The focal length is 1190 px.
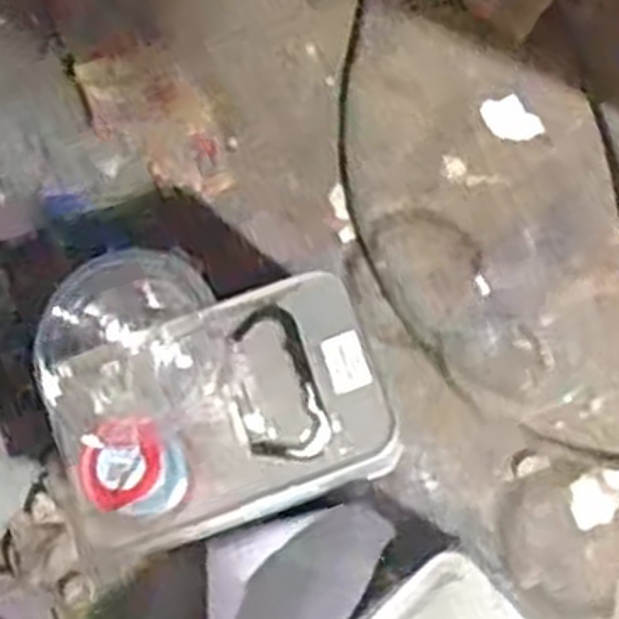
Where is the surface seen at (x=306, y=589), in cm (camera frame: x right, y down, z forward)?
(-0.1, 17.7, 77.6)

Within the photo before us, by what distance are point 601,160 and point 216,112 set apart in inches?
11.14

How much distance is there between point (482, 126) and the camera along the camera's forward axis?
2.820 ft

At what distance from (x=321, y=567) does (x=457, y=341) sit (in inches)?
6.93

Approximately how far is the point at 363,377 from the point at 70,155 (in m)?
0.318

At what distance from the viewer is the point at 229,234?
2.795 ft

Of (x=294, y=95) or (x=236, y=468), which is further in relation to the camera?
(x=294, y=95)

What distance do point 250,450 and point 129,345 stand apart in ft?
0.287

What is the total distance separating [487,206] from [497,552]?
0.240 m

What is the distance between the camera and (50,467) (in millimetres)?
821

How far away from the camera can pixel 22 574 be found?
2.586 feet

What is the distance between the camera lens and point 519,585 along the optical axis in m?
0.781

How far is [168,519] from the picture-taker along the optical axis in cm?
67.4

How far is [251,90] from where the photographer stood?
0.870m

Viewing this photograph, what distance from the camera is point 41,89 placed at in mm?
872

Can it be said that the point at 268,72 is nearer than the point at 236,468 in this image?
No

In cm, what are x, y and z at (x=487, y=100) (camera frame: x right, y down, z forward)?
(13.1, -15.4, 86.3)

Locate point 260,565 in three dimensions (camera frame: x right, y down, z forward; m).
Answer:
(-0.030, 0.158, 0.758)

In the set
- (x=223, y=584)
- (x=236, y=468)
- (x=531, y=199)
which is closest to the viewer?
(x=236, y=468)

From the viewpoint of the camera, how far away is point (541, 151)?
850 mm

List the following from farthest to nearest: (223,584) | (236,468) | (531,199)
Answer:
1. (531,199)
2. (223,584)
3. (236,468)

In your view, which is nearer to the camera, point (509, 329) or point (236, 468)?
point (236, 468)

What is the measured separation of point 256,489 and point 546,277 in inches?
10.91
